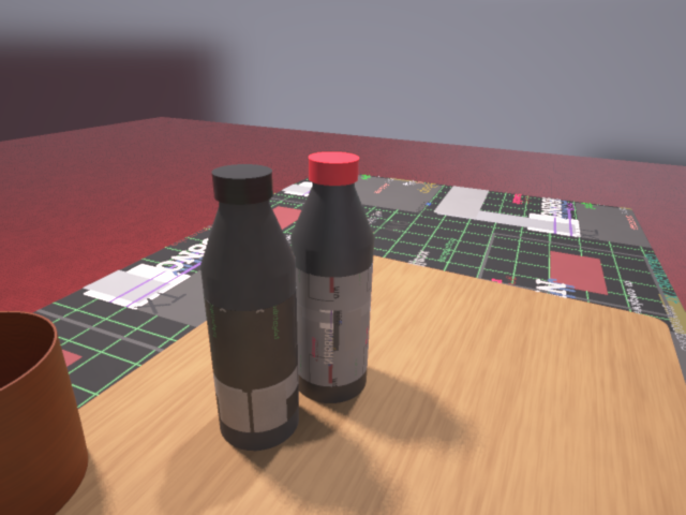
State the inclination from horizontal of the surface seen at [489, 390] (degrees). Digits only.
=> 0
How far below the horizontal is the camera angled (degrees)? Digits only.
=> 25
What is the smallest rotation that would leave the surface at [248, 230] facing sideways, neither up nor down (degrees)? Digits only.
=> 21
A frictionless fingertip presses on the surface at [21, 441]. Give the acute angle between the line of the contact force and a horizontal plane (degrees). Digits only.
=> 1
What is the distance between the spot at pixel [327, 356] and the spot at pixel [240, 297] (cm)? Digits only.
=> 9.0
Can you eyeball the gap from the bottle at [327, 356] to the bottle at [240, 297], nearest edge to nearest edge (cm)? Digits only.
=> 1.0
